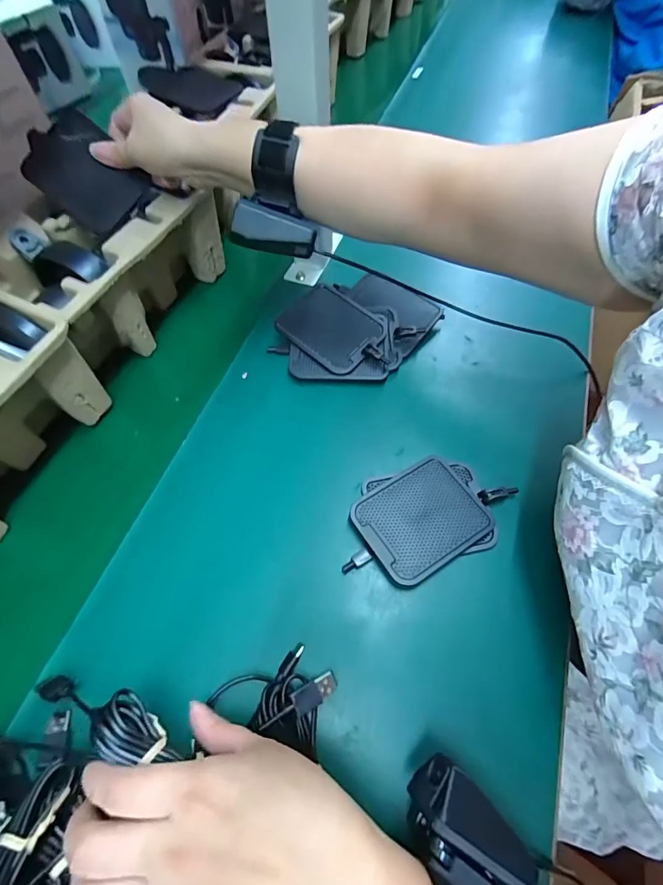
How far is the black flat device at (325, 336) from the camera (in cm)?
41.8
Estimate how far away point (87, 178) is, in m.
0.377
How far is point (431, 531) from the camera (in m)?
0.328
